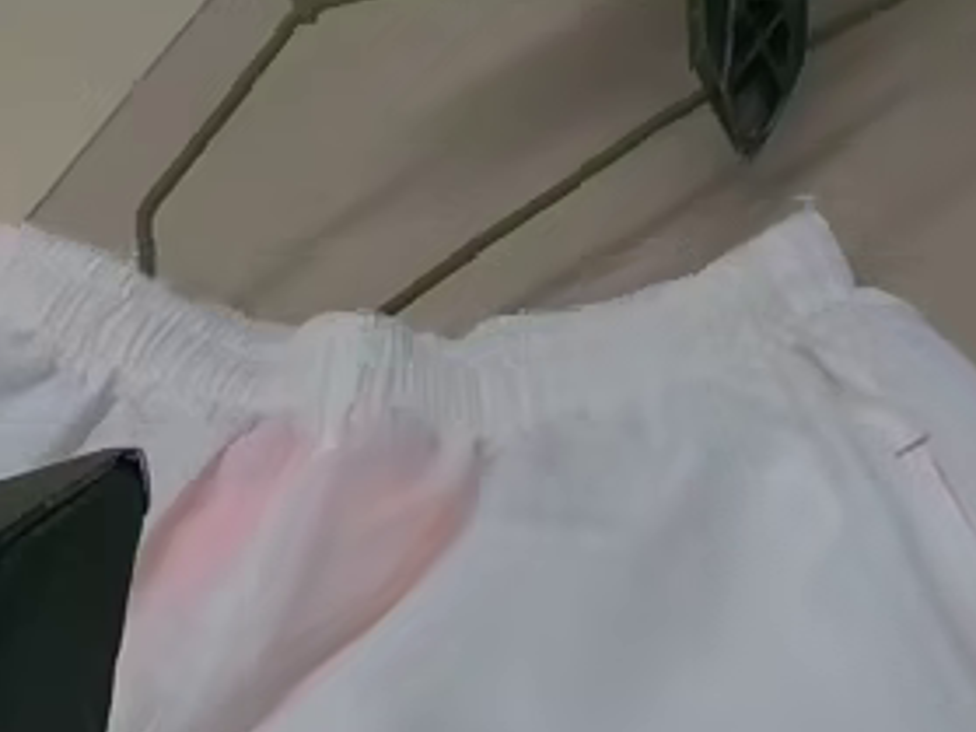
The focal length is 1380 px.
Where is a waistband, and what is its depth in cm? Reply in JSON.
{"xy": [526, 369], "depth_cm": 35.4}
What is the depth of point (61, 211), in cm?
47.4
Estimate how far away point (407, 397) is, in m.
0.357
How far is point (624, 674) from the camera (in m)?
0.286
